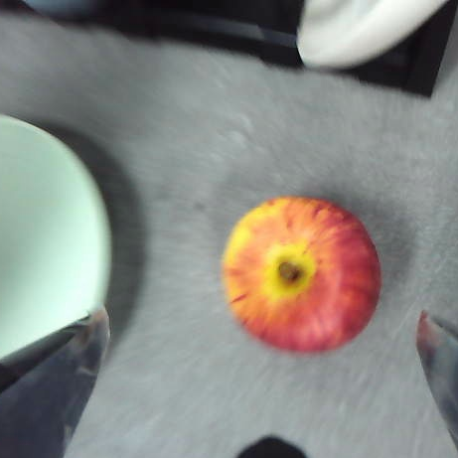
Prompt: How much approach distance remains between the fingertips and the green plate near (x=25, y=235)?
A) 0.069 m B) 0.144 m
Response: B)

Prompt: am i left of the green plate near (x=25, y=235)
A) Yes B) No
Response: B)

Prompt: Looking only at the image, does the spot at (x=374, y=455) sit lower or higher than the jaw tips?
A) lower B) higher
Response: A)

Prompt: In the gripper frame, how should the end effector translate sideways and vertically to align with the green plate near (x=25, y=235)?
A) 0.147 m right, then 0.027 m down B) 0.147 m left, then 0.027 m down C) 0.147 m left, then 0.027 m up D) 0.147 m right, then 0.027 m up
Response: B)

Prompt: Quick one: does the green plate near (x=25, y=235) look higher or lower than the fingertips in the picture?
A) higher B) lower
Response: A)

